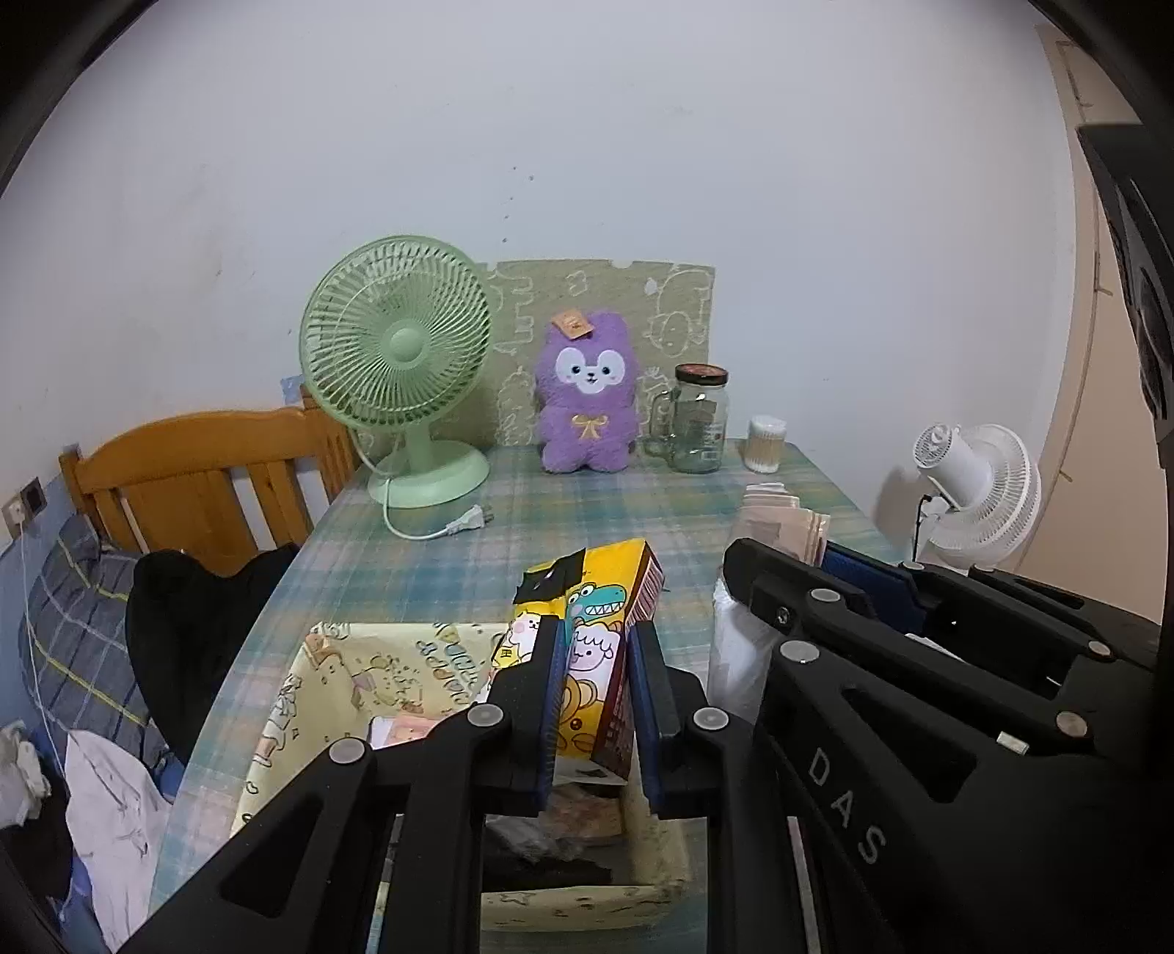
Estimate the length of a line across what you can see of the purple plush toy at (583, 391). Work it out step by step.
Real span ≈ 13.0 cm
Endpoints: (539, 392), (635, 391)
Span in pixels = √((635 − 539)² + (392 − 391)²) = 96 px
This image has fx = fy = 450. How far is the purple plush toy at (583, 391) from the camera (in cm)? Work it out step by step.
Depth = focal length × real span / span in pixels = 450 × 13.0 / 96 = 60.9 cm
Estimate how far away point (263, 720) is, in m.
0.26
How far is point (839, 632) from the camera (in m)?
0.07
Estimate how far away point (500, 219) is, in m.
0.52
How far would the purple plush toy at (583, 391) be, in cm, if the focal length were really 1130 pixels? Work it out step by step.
Depth = focal length × real span / span in pixels = 1130 × 13.0 / 96 = 153.0 cm
